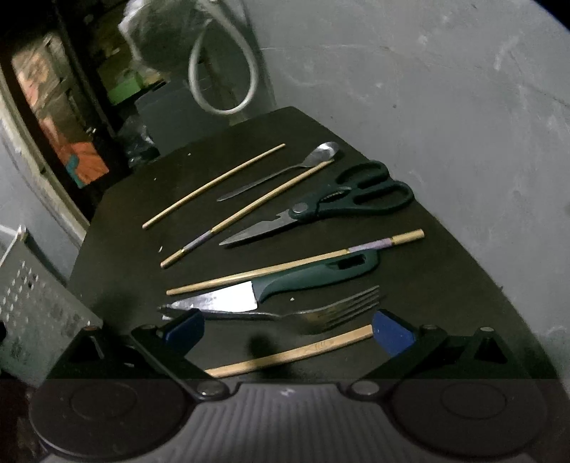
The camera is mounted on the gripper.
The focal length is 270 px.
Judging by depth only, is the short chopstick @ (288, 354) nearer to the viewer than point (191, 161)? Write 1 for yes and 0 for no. 1
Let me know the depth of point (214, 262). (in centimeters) I'd say 25.6 cm.
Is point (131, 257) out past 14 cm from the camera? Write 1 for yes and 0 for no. 1
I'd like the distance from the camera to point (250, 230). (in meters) 0.266 m from the camera.
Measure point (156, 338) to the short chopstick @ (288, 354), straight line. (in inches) About 4.4 in apart.
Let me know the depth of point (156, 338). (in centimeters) Roughly 8.2 cm from the viewpoint.
